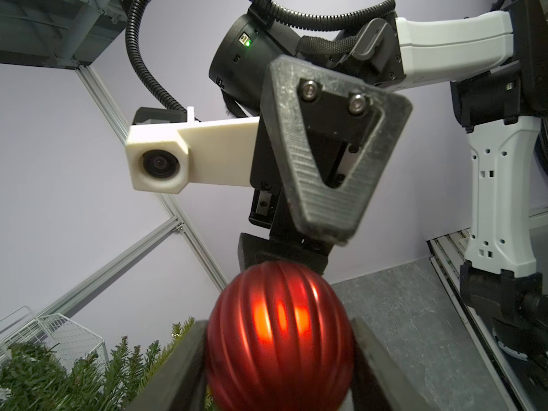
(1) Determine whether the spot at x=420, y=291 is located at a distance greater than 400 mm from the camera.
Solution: Yes
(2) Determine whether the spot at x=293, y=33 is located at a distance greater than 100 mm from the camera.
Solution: Yes
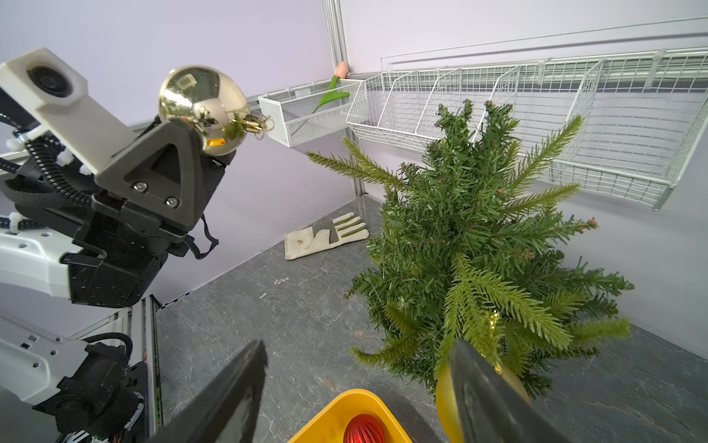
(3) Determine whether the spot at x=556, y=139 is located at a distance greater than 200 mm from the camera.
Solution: Yes
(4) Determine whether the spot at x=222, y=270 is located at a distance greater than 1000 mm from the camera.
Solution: No
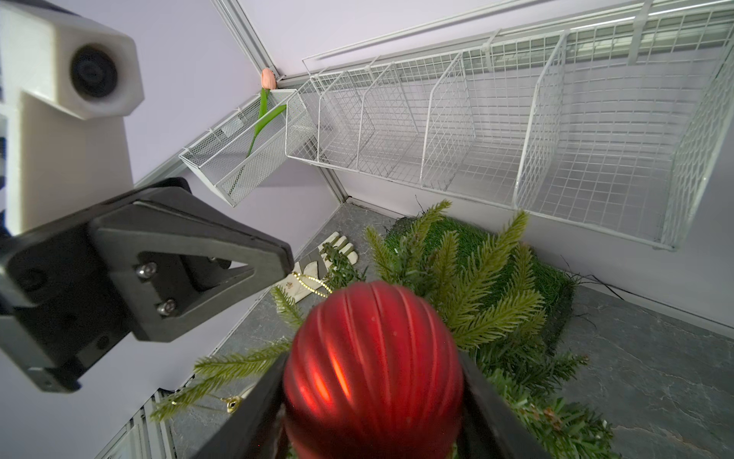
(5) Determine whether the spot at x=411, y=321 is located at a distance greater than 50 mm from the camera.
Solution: Yes
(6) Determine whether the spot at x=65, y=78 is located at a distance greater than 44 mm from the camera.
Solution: Yes
